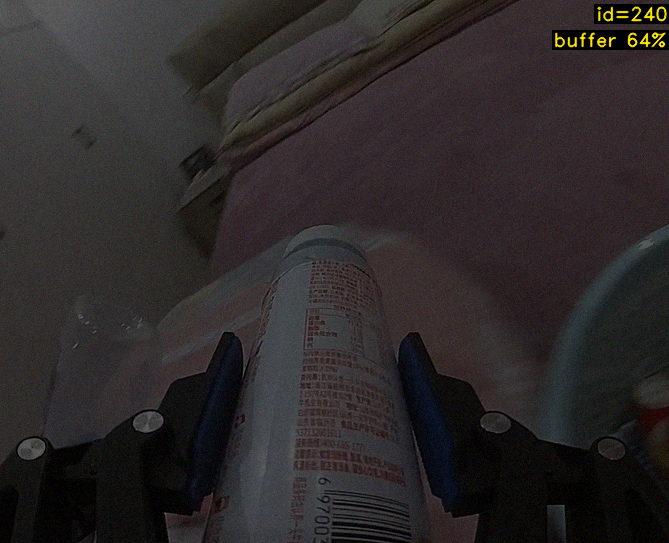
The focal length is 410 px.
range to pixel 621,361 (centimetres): 26
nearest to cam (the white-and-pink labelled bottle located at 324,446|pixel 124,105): white-and-pink labelled bottle located at 324,446
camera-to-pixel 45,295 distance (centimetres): 116
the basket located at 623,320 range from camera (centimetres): 25
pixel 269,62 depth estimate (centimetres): 160
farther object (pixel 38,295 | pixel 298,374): pixel 38,295
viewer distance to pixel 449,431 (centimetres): 8
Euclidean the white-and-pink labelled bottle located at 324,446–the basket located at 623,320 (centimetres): 28
